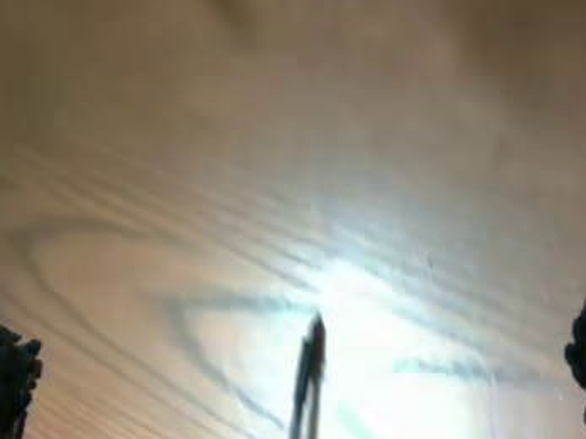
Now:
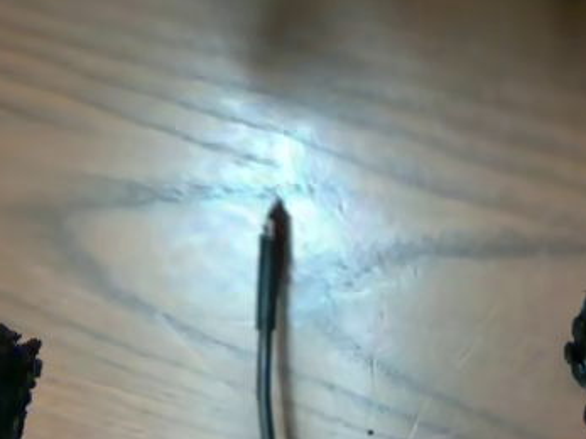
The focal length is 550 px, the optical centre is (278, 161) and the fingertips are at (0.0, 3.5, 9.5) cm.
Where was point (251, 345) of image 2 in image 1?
[292, 421]
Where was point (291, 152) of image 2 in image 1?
[332, 286]
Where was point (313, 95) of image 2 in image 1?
[348, 252]
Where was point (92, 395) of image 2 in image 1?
out of view
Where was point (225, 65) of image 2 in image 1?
[299, 227]
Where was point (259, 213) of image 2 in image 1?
[304, 322]
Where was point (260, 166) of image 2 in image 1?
[311, 292]
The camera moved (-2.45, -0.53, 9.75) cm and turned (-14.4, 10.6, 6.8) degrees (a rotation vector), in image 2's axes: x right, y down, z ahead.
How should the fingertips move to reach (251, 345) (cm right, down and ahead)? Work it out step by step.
Same point in image 1: (292, 421)
Lens distortion: small
Corrected for the turn = (292, 421) rotated by (14.4, -10.6, -6.8) degrees = (213, 271)
Parallax in y = 271 - 345 = -74 px
Pixels from centre = 271 - 161 = 110 px
Depth = (focal length × move down - pixels from centre × move ahead) / parallax = (550 × (-0.53) - 110 × 9.75) / (-74) = (-291.5 - 1072.5) / (-74) = -1364 / (-74) = 18.4 cm
Right of the camera = (x - centre x) × depth / focal length = (251 - 278) × 18.4 / 550 = -0.9 cm
Down from the camera = (y - centre y) × depth / focal length = (345 - 161) × 18.4 / 550 = 6.2 cm
Offset = (right, down, depth) - fingertips = (-0.9, 6.2, 18.4) - (0.0, 3.5, 9.5) = (-0.9, 2.7, 8.9) cm
Between the fingers? no
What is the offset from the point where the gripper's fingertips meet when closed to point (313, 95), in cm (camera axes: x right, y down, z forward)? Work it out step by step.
Same point in image 1: (348, 252)
Lens distortion: small
Corrected for the turn = (348, 252) rotated by (14.4, -10.6, -6.8) degrees = (247, 110)
Parallax in x = 247 - 313 = -66 px
Pixels from centre = 247 - 278 = -31 px
Depth = (focal length × move right - pixels from centre × move ahead) / parallax = (550 × (-2.45) - (-31) × 9.75) / (-66) = (-1347.5 - (-302.25)) / (-66) = -1045.25 / (-66) = 15.8 cm
Right of the camera = (x - centre x) × depth / focal length = (313 - 278) × 15.8 / 550 = 1.0 cm
Down from the camera = (y - centre y) × depth / focal length = (95 - 161) × 15.8 / 550 = -1.9 cm
Offset = (right, down, depth) - fingertips = (1.0, -1.9, 15.8) - (0.0, 3.5, 9.5) = (1.0, -5.4, 6.3) cm
Between the fingers? no
